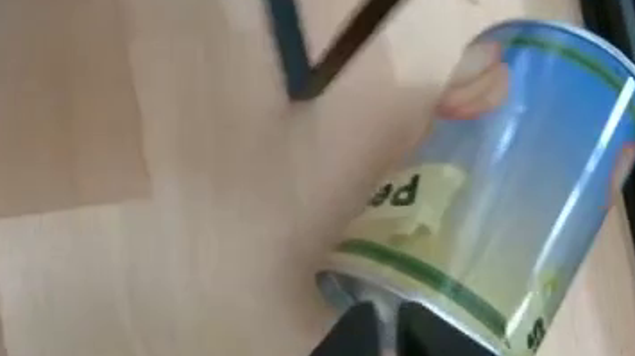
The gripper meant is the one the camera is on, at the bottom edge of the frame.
The toppled green-and-yellow-labelled tin can at (507, 188): left or right of the hand?
right
Quick one: depth of the toppled green-and-yellow-labelled tin can at (507, 188)? I need it in inches. Round it.
7
